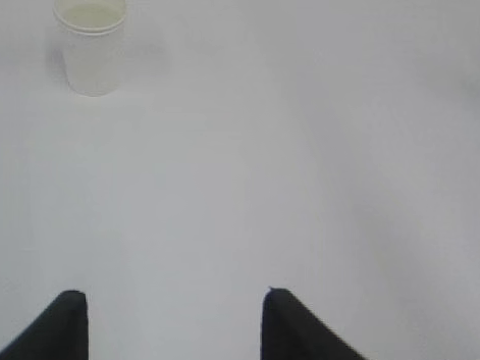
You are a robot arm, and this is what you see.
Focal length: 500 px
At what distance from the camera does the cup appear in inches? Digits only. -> 19.2
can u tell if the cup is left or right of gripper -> left
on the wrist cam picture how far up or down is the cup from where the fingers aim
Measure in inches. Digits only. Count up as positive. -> 2.5
